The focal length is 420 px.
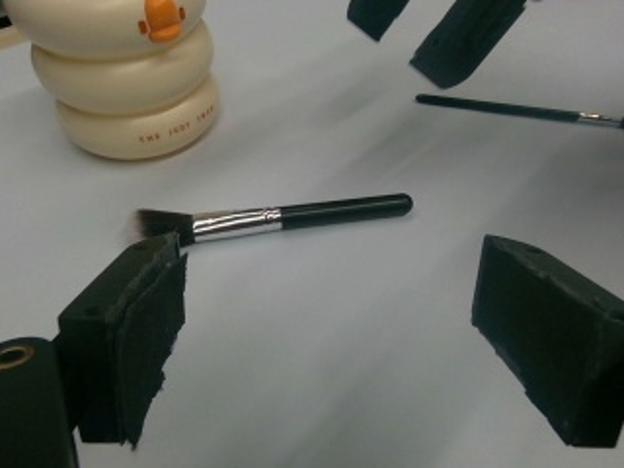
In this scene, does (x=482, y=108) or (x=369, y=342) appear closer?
(x=369, y=342)

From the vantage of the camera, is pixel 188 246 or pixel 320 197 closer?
pixel 188 246

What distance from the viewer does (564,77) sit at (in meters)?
0.355

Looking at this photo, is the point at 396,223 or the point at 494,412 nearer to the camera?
the point at 494,412

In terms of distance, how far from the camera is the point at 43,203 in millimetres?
233

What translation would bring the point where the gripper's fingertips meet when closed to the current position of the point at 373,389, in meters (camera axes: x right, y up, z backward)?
(0.021, -0.058, -0.065)

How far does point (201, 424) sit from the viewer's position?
165mm

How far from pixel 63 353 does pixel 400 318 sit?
16.0cm

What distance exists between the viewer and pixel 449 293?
0.213 metres

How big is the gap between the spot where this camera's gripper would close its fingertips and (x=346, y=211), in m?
0.120

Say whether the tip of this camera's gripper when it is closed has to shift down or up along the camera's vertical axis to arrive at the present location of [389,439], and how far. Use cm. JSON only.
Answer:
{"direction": "down", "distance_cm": 7.3}

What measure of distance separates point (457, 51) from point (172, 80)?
0.484 feet

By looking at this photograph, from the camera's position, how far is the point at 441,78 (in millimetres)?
167

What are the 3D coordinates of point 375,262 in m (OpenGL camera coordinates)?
(0.033, -0.015, -0.222)

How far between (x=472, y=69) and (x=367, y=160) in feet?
0.364

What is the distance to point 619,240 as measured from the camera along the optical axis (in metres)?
0.241

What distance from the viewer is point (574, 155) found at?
289 mm

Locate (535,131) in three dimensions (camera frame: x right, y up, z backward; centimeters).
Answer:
(15.7, 7.2, -30.4)

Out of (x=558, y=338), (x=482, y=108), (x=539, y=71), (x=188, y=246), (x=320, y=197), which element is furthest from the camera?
(x=539, y=71)

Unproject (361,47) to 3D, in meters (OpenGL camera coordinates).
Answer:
(0.043, 0.163, -0.372)

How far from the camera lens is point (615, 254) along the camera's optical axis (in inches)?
9.25

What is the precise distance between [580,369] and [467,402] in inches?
4.66

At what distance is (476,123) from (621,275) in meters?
0.136

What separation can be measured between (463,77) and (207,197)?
0.147m

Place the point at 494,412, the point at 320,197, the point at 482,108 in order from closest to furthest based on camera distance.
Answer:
the point at 494,412 < the point at 320,197 < the point at 482,108

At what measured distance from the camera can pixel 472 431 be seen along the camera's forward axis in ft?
0.560

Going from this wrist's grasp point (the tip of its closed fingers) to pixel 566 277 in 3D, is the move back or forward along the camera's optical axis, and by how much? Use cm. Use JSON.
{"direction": "back", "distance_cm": 3.4}
